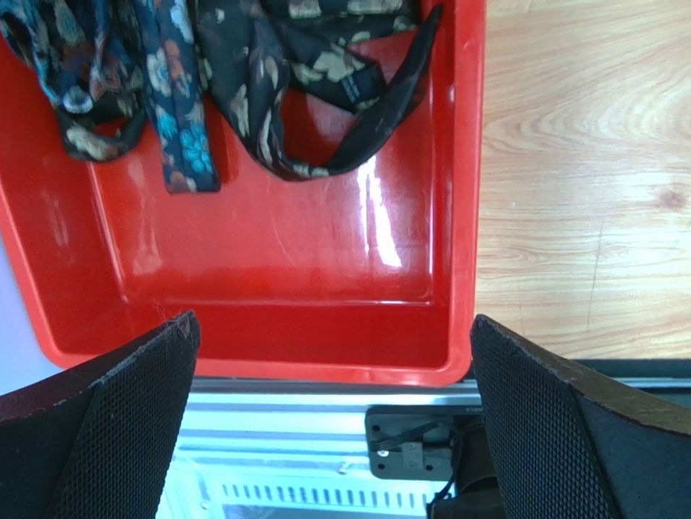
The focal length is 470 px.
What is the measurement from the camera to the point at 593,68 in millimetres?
279

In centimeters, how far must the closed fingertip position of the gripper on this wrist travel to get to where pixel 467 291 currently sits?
13.1

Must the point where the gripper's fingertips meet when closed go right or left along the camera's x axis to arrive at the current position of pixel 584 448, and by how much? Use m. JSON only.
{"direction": "right", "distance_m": 0.045}

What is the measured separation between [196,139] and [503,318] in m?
0.247

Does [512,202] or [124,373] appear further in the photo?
[512,202]

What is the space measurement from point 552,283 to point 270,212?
207mm

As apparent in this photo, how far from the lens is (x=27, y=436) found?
6.5 centimetres

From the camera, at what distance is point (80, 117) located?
296 mm

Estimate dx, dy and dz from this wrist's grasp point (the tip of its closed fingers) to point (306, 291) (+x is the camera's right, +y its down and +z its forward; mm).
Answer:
(-27, 4, 210)

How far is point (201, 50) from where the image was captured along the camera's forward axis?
291 millimetres

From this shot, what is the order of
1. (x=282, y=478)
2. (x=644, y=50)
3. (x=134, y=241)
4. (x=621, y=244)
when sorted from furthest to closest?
(x=282, y=478)
(x=134, y=241)
(x=621, y=244)
(x=644, y=50)

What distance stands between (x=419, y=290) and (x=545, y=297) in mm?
88

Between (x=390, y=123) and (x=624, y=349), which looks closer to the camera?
(x=390, y=123)

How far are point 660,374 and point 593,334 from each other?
0.059 m

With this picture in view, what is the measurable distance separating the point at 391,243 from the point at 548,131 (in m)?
0.123

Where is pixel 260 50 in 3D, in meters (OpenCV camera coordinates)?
(-0.050, -0.124, 0.276)

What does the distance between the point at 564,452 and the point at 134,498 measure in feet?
0.293

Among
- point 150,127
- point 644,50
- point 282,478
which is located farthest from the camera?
point 282,478

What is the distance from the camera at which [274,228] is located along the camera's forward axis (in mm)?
346

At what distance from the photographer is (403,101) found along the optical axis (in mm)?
271

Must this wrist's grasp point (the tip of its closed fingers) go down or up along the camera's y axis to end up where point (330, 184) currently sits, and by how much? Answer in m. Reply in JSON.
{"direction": "up", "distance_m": 0.073}

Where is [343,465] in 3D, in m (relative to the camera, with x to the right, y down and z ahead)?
(-0.002, 0.183, 0.413)

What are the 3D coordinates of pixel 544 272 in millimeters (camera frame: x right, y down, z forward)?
(138, 9, 327)

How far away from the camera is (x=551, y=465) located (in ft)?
0.301

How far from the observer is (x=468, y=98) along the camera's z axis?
225 mm

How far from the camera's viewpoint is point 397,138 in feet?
1.013

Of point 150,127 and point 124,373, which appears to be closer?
point 124,373
